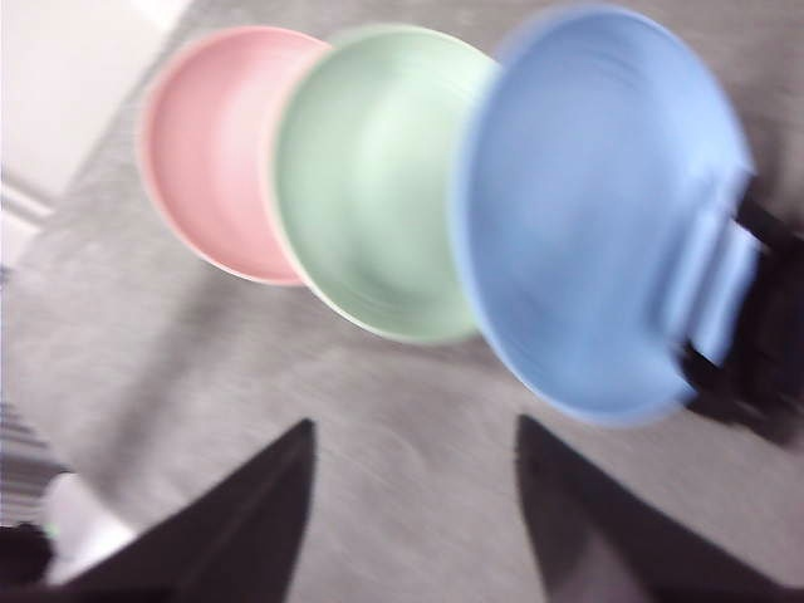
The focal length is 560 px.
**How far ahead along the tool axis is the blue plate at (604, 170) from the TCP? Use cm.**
20.1 centimeters

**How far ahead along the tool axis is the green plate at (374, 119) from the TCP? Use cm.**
28.1 centimeters

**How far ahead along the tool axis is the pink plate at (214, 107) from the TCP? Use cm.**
36.5 centimeters

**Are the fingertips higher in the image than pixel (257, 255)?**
no

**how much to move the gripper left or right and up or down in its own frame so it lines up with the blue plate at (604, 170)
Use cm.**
10.1 centimeters to the right; 2.7 centimeters up

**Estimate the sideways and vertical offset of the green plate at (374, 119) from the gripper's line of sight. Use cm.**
2.4 centimeters to the left; 4.8 centimeters up

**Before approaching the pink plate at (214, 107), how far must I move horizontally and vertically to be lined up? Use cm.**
15.4 centimeters to the left; 5.2 centimeters up

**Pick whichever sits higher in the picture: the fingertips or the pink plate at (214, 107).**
the pink plate at (214, 107)

